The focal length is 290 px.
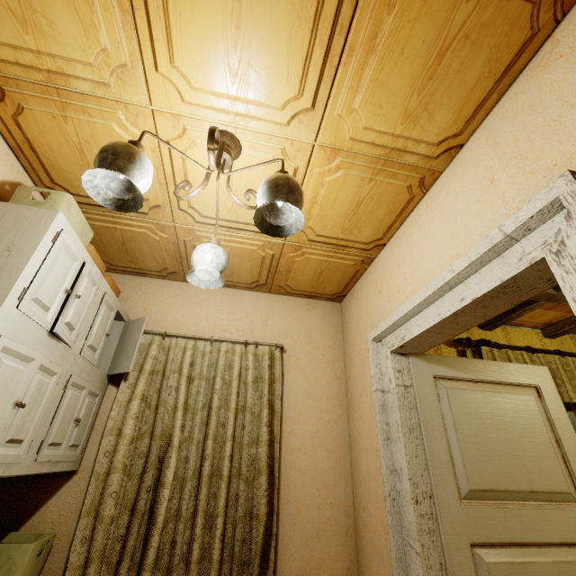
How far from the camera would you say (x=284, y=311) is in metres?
2.88

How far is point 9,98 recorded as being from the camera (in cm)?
140

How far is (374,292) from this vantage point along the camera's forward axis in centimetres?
232

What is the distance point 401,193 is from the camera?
1.80 m

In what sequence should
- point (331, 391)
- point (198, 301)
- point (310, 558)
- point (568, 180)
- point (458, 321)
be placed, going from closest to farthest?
point (568, 180) → point (458, 321) → point (310, 558) → point (331, 391) → point (198, 301)

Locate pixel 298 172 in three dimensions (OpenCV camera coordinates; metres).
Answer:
(0.06, -0.68, 1.70)

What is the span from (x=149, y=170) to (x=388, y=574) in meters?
2.45

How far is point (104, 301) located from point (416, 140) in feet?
7.18

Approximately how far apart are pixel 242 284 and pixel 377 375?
1.50 meters

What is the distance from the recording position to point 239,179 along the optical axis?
1.76 metres

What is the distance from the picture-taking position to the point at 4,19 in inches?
45.0

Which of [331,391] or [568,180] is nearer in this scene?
[568,180]

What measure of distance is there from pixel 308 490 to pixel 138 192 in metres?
2.30

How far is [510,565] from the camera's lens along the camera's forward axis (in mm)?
1457

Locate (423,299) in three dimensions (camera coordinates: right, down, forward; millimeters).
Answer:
(748, 62, 1591)

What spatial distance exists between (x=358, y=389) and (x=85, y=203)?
96.9 inches

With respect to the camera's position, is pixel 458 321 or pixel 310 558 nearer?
pixel 458 321

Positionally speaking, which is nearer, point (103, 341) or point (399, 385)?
point (399, 385)

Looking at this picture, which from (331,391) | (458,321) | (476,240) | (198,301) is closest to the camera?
(476,240)

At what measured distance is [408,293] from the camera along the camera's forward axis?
1.85 meters

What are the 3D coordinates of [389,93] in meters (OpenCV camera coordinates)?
(0.46, -0.89, 1.32)

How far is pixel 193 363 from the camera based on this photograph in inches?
92.4

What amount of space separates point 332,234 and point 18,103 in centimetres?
189
